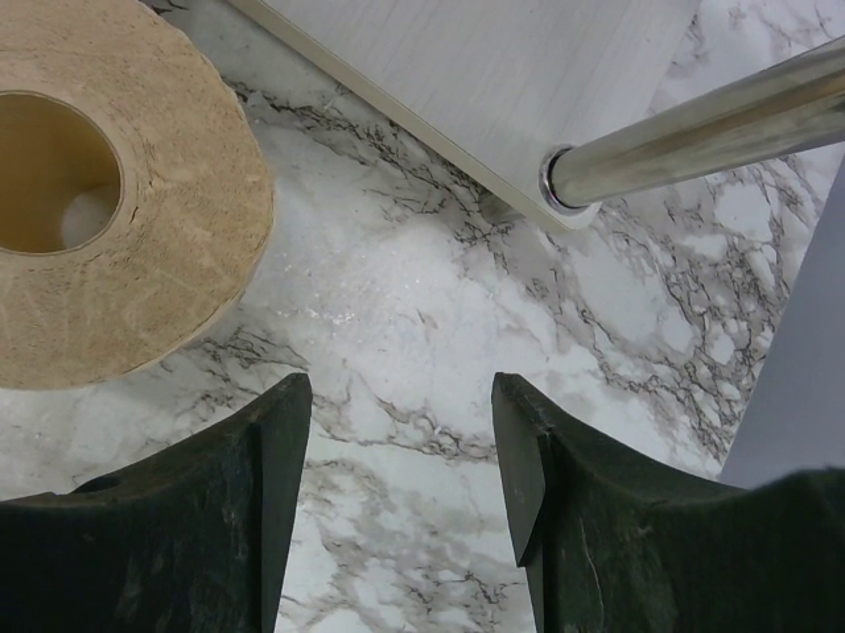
From the camera's view, the silver shelf leg located at (713, 125) is on which side of the tan roll located at (134, 224): left or right? Answer in JSON. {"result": "right"}
If the tan roll located at (134, 224) and the silver shelf leg located at (713, 125) were packed into a tray keeping their left-to-right order from the photo, which end would the silver shelf leg located at (713, 125) go in, right or left? Answer in JSON. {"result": "right"}
